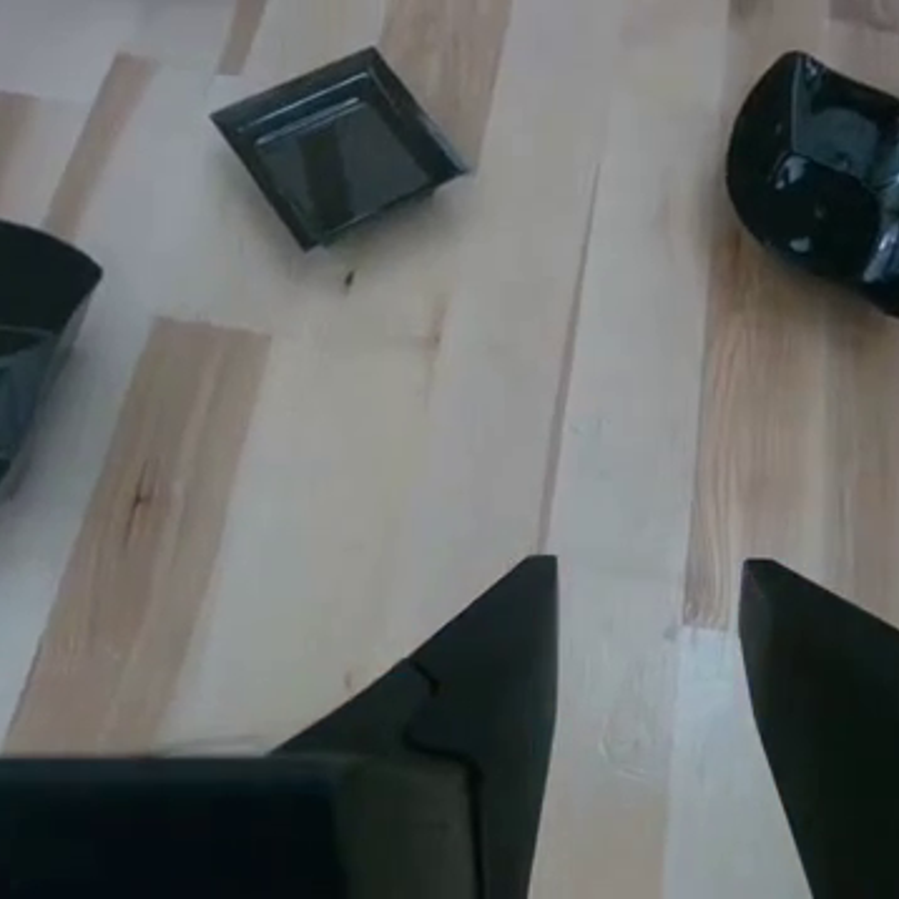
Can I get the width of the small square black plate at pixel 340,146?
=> 60 mm
